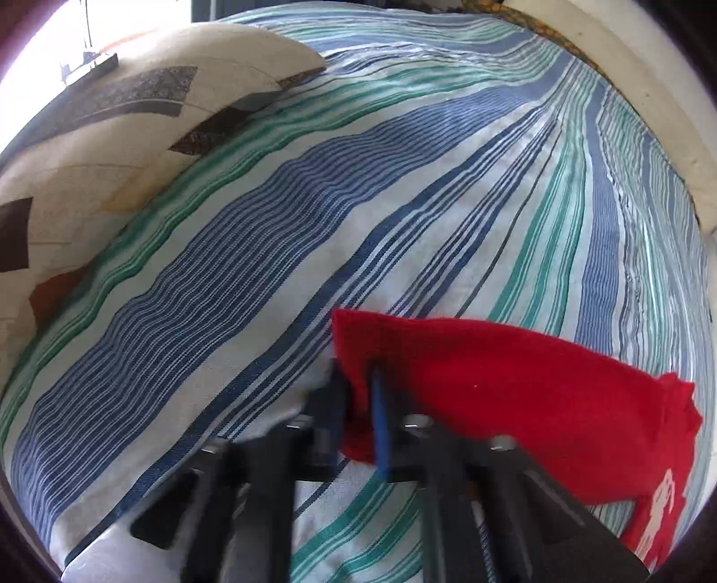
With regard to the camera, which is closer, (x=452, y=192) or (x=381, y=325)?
(x=381, y=325)

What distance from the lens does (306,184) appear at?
134 millimetres

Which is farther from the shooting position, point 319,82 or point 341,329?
point 319,82

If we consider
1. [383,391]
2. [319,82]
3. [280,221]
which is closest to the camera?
[383,391]

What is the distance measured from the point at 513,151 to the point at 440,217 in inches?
6.24

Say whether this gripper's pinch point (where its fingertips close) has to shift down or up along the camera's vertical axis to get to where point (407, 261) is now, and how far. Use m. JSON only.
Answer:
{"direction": "up", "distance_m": 0.049}

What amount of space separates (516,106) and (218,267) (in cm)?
43.3

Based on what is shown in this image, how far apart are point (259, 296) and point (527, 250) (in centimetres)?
16.3

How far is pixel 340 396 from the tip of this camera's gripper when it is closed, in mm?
44

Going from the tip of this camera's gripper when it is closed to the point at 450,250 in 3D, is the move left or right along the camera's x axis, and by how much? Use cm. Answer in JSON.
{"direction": "right", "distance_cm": 5.0}

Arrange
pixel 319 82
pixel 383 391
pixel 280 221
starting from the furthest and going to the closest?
pixel 319 82 → pixel 280 221 → pixel 383 391

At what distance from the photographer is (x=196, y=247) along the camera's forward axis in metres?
0.112

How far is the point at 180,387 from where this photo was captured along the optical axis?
0.300 feet

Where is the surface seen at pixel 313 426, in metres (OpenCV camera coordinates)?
(-0.012, 0.038, 0.072)

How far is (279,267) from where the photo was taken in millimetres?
115

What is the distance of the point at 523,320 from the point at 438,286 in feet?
0.184

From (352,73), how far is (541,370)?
291 millimetres

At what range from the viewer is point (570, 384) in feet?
0.375

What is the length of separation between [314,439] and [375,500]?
4.9 cm

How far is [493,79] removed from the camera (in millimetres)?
326

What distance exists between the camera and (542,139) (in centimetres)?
25.8

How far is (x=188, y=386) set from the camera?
92mm

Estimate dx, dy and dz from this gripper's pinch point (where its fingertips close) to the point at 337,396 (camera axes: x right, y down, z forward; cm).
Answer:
(-0.6, 0.0, -4.4)

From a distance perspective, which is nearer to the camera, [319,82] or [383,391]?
[383,391]

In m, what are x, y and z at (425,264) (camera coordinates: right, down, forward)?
(0.034, -0.014, 0.131)

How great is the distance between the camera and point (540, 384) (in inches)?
4.50

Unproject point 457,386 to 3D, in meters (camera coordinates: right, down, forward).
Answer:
(0.045, 0.042, 0.111)
